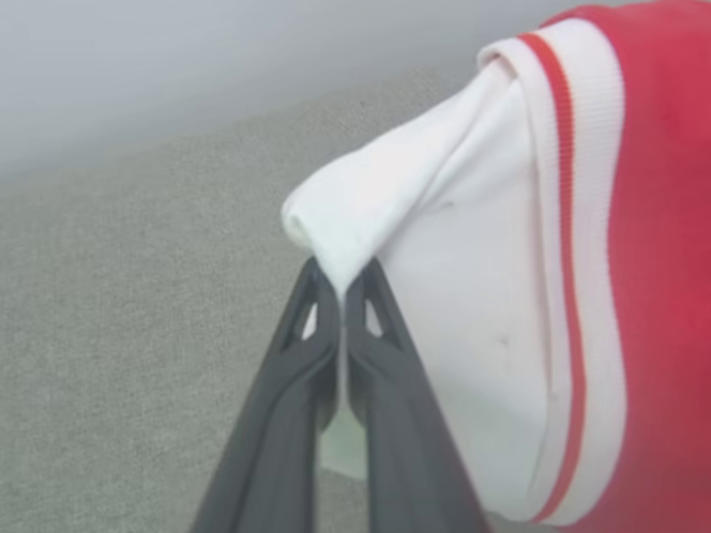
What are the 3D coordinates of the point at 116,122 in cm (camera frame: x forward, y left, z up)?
(52.1, 24.2, 14.6)

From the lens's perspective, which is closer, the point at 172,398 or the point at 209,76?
the point at 172,398

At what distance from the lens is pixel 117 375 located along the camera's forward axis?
27.8 cm

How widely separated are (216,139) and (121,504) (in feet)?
0.783

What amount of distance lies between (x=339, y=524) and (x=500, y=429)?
13.2 cm

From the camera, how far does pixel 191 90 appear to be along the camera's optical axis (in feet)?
1.680

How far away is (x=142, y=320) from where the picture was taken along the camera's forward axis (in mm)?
293

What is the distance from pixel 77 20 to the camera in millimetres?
428

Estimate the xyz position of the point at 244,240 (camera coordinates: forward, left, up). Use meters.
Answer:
(0.314, 0.067, 0.016)

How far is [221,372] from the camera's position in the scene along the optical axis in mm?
270

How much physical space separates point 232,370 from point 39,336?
11.9 centimetres

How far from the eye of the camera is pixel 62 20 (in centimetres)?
42.5

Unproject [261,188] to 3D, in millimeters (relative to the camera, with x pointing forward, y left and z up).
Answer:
(337, 61, 50)

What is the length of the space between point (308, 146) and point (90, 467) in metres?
0.225

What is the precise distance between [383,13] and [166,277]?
13.71 inches

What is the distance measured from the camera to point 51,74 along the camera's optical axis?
461 millimetres

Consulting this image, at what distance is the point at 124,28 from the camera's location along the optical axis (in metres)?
0.445

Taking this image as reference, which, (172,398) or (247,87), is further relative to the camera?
(247,87)

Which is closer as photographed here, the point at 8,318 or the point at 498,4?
the point at 8,318

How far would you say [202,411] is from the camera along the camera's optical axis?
0.262m

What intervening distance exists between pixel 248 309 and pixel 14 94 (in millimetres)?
360
